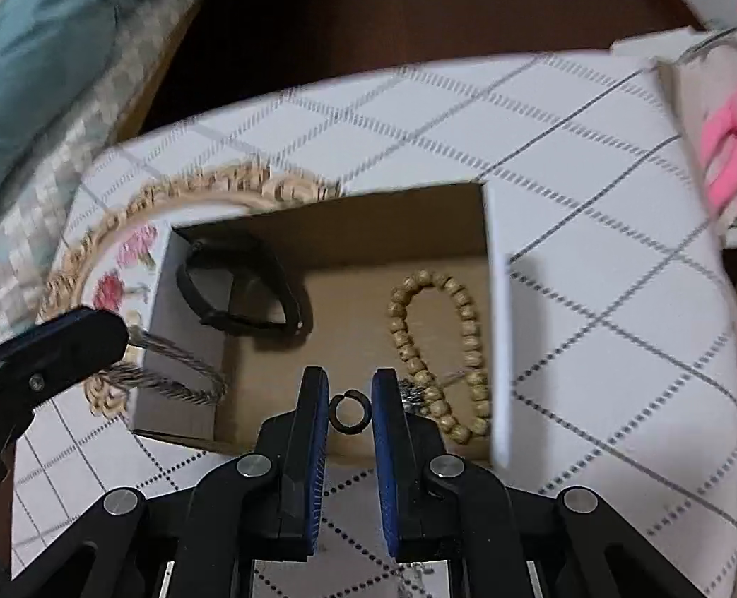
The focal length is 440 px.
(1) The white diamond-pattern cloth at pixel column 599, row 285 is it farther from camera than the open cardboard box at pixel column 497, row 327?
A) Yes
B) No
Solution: A
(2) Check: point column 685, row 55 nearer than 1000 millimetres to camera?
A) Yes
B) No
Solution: A
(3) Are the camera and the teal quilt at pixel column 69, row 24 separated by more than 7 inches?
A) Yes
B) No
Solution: A
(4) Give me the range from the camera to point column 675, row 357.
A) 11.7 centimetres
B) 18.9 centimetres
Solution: B
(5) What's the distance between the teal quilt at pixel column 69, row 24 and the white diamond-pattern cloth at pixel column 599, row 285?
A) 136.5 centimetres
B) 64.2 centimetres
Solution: B
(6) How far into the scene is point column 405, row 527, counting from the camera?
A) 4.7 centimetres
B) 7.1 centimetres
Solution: B
